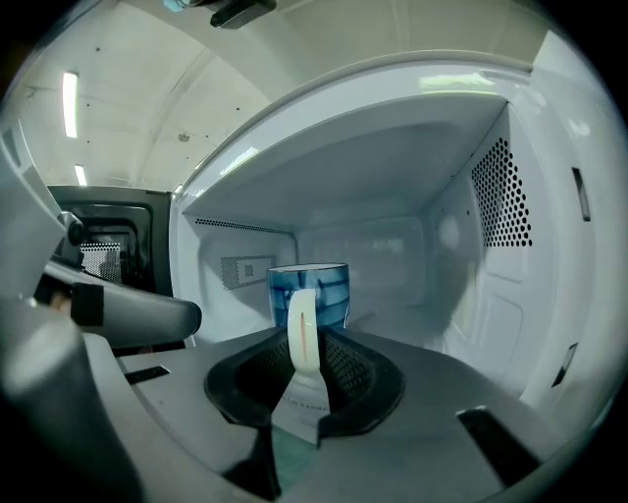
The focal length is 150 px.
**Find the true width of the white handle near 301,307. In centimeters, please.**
1.8

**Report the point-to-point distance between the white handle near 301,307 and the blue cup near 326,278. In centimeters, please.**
2.7

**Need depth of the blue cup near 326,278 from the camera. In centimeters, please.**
10.8

